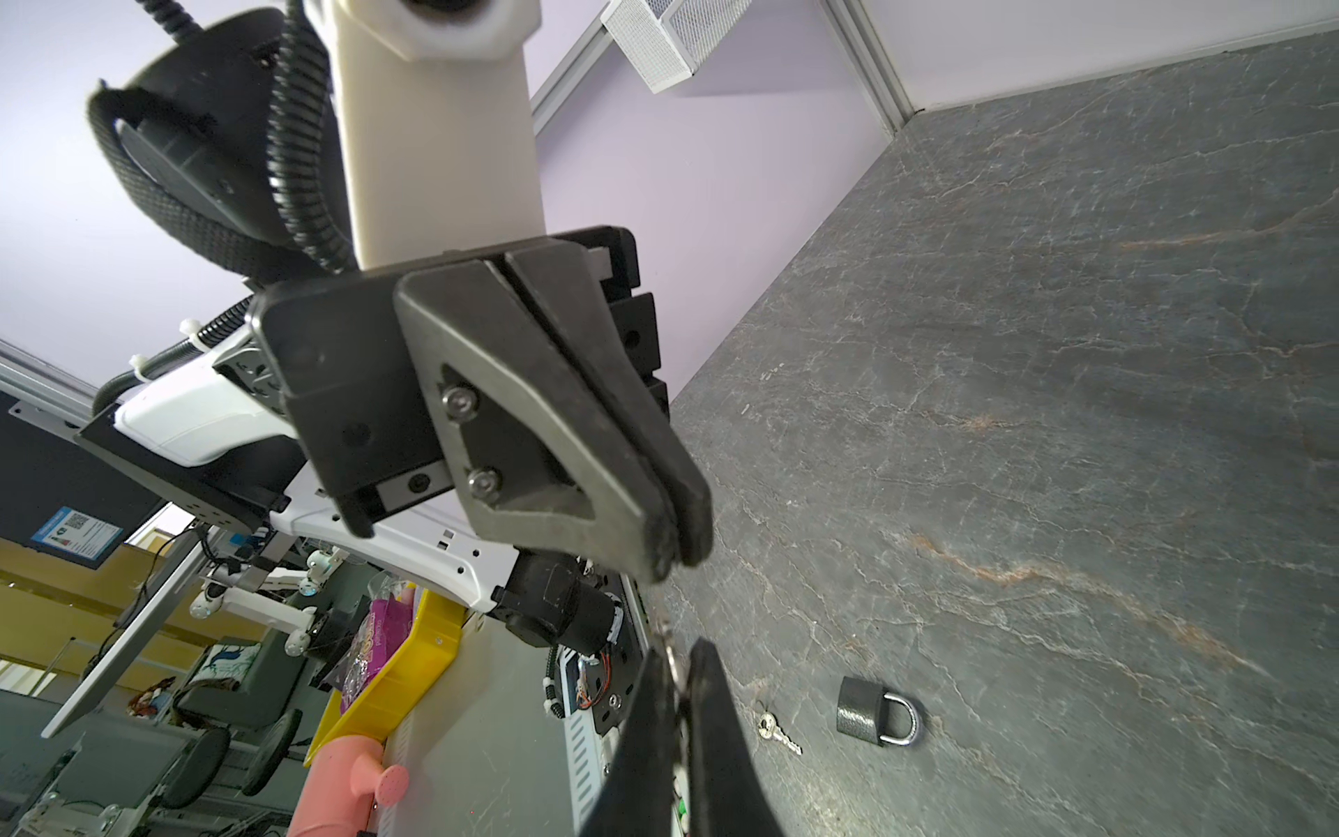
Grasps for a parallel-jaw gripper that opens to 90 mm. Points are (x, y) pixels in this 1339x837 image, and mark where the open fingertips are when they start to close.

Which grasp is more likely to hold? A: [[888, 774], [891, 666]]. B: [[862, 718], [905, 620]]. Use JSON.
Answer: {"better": "A", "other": "finger_hits_object"}

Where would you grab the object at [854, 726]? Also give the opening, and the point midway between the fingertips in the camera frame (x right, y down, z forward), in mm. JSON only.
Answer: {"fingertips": [[865, 770], [874, 662]], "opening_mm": 59, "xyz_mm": [125, 189, 306]}

